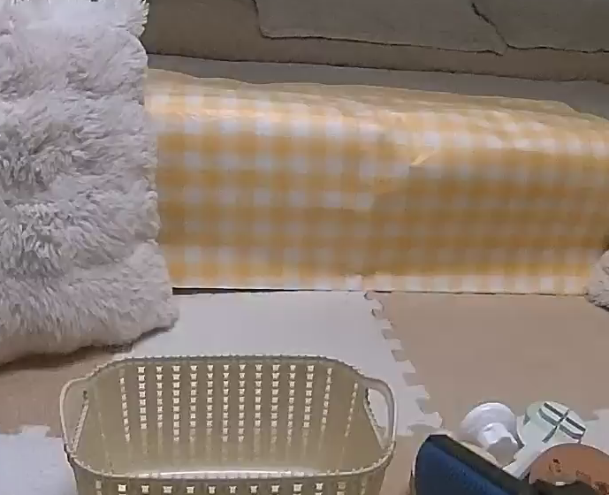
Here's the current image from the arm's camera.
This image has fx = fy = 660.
[INFO] farther from viewpoint point x=40, y=394 vs point x=591, y=323: point x=591, y=323
[INFO] lens-to-point x=304, y=419 distance (cm): 49.0
[INFO] depth reading for point x=565, y=5 (cm): 211.4
[INFO] which farther point x=236, y=26 or point x=101, y=172: point x=236, y=26
[INFO] point x=84, y=18 z-depth (cm): 62.0
